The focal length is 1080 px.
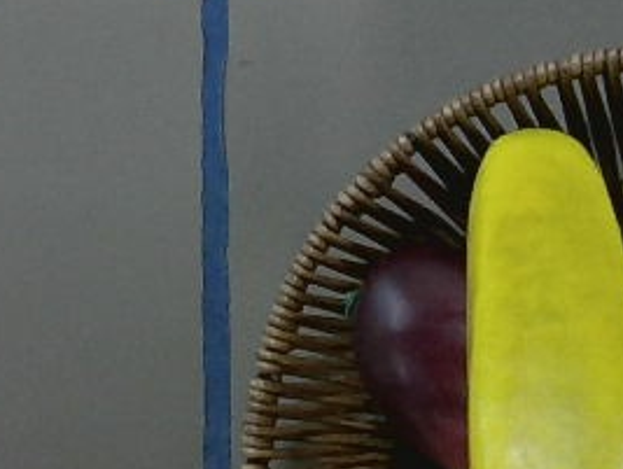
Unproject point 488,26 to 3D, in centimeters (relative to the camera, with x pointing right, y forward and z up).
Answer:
(5.7, 34.3, 6.7)

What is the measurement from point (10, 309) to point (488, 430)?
8.75 inches

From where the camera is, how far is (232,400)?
363 millimetres

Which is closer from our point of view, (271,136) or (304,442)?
(304,442)

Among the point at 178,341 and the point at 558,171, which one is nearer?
the point at 558,171

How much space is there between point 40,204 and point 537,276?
0.693 ft

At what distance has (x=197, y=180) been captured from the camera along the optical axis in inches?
14.64

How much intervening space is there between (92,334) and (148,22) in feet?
0.364

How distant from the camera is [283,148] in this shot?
14.28 inches

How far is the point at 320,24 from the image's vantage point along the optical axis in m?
0.361

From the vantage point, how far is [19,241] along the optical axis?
1.286 feet

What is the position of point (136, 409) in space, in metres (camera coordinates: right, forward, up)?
(-0.059, 0.374, -0.059)

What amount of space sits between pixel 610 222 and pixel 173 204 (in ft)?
0.557

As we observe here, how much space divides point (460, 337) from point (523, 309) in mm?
49

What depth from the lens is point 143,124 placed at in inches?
14.93

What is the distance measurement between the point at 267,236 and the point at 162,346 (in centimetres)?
5.3

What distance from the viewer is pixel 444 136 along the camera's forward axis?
30.1cm

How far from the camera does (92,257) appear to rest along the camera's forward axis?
0.383 meters

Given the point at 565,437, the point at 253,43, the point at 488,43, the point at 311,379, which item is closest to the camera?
the point at 565,437

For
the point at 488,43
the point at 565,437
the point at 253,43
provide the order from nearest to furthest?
1. the point at 565,437
2. the point at 488,43
3. the point at 253,43

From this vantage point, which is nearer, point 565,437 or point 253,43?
point 565,437

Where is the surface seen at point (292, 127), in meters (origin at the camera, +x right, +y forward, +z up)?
(-0.006, 0.362, 0.036)

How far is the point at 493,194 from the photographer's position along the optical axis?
0.261 metres
